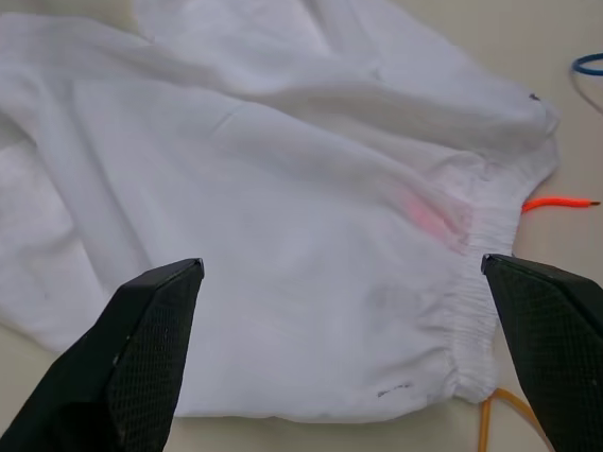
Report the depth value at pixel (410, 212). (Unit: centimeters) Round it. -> Estimated at 26cm.
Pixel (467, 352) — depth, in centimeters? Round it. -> About 22cm from the camera.
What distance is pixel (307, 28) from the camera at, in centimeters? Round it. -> It's roughly 32cm from the lens.
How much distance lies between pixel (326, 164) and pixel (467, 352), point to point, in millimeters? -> About 134mm.
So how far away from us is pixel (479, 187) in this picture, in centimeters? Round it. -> Depth: 28cm.
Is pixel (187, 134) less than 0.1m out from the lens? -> nope
